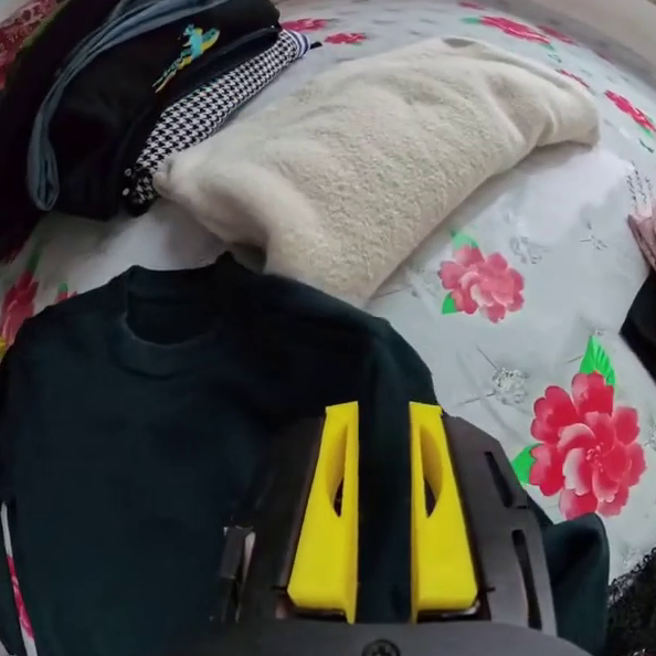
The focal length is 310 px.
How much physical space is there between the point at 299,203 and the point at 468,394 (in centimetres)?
20.9

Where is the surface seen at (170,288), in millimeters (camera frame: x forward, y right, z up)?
(321, -168, 49)

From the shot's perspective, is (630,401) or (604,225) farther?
(604,225)

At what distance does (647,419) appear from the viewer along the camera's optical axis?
207mm

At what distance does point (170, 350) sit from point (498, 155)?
390mm

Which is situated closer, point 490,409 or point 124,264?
point 490,409

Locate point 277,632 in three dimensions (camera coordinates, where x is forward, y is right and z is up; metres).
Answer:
(0.037, -0.011, -0.052)

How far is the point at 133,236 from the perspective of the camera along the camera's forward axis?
377 mm

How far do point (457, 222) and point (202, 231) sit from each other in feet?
0.921

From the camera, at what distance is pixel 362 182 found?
252 mm

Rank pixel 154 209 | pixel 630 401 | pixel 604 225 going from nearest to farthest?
pixel 630 401
pixel 604 225
pixel 154 209

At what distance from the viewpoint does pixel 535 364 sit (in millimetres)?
245

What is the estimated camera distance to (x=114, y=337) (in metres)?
0.310

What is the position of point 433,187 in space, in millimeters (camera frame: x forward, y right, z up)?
(269, 91, 134)

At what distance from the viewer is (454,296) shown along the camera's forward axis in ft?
0.914

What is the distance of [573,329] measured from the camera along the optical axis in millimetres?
253

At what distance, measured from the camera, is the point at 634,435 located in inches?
8.02

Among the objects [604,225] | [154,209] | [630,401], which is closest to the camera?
[630,401]

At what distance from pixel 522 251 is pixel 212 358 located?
329mm

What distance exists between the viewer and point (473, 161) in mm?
280

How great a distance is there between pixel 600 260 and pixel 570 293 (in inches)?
3.21

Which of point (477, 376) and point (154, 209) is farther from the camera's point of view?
point (154, 209)

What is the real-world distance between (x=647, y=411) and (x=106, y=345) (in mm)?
601
